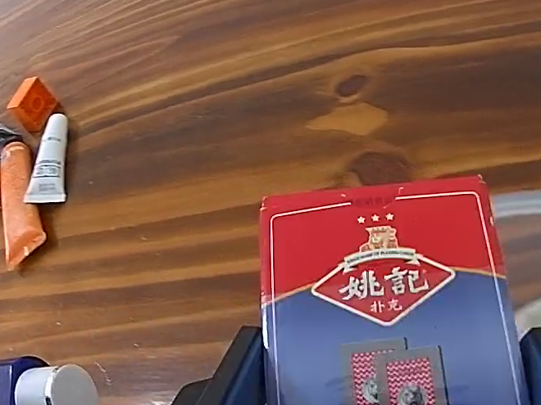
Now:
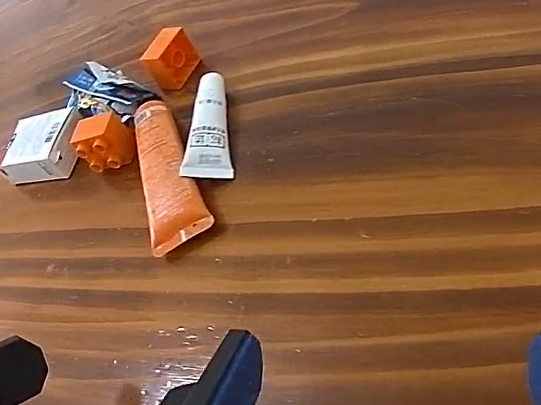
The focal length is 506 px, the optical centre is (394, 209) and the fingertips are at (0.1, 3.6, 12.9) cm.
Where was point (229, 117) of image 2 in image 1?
[68, 150]
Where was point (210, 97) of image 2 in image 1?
[52, 135]
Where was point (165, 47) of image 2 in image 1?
[24, 96]
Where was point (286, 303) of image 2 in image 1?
[89, 299]
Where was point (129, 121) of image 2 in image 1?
out of view
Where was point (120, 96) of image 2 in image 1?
out of view
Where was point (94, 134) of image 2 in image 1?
out of view
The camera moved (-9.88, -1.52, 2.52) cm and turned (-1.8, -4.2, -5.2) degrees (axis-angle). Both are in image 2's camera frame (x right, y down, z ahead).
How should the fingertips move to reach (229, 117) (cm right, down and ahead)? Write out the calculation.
Same point in image 1: (68, 150)
Lens distortion: too large to triangulate
Depth ≈ 28.5 cm
Right of the camera ≈ -9.8 cm
Down from the camera ≈ -5.5 cm
Offset = (right, down, depth) - fingertips = (-9.8, -5.5, 28.5) - (0.1, 3.6, 12.9) = (-9.9, -9.1, 15.6) cm
Would closing now pinch that exact spot? no
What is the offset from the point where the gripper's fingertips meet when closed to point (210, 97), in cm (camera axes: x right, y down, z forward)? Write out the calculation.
Same point in image 1: (52, 135)
Lens distortion: too large to triangulate
Depth ≈ 27.2 cm
Right of the camera ≈ -10.6 cm
Down from the camera ≈ -6.5 cm
Offset = (right, down, depth) - fingertips = (-10.6, -6.5, 27.2) - (0.1, 3.6, 12.9) = (-10.7, -10.1, 14.3) cm
Would closing now pinch that exact spot? no
